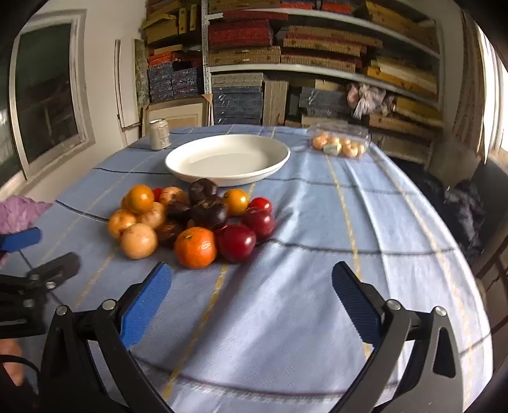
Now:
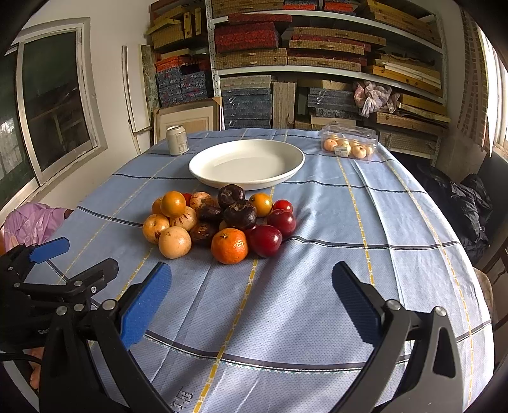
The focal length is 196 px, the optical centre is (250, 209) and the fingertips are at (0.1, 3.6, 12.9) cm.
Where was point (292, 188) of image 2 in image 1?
[274, 186]
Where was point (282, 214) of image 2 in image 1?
[257, 213]
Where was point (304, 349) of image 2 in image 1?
[277, 373]
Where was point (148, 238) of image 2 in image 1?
[113, 235]
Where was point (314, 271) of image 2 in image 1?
[293, 281]
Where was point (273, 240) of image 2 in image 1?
[245, 243]
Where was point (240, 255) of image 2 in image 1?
[206, 259]
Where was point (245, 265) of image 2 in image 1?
[212, 271]
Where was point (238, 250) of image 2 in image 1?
[203, 253]
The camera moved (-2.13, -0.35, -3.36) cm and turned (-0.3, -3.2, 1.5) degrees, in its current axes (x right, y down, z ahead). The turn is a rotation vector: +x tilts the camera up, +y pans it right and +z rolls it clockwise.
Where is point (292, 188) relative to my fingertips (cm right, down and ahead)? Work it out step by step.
Match in image 1: (274, 186)
Lens distortion: small
Without the rotation = (274, 186) rotated by (0.3, 3.2, -1.5) degrees = (285, 184)
Disparity in x = 285 - 292 = -7 px, too small to triangulate
Depth by eye: about 37.1 cm
Right of the camera = (x - centre x) * depth / focal length = (292 - 250) * 37.1 / 196 = 8.0 cm
Down from the camera = (y - centre y) * depth / focal length = (188 - 209) * 37.1 / 196 = -4.0 cm
From the fingertips = (right, down, depth) - fingertips = (8.0, -4.0, 37.1) - (0.1, 3.6, 12.9) = (7.9, -7.6, 24.2) cm
Would the fingertips close on that exact spot? no
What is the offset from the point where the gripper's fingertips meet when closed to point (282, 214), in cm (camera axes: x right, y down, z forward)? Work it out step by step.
Match in image 1: (257, 213)
Lens distortion: small
Without the rotation = (257, 213) rotated by (0.3, 3.2, -1.5) degrees = (268, 212)
Disparity in x = 268 - 282 = -14 px
Pixels from centre = 268 - 250 = 18 px
Depth = (focal length * move right - pixels from centre * move ahead) / disparity = (196 * (-2.13) - 18 * (-3.36)) / (-14) = (-417.48 - (-60.48)) / (-14) = -357 / (-14) = 25.5 cm
Right of the camera = (x - centre x) * depth / focal length = (282 - 250) * 25.5 / 196 = 4.2 cm
Down from the camera = (y - centre y) * depth / focal length = (214 - 209) * 25.5 / 196 = 0.7 cm
From the fingertips = (right, down, depth) - fingertips = (4.2, 0.7, 25.5) - (0.1, 3.6, 12.9) = (4.1, -2.9, 12.6) cm
Would the fingertips close on that exact spot? no
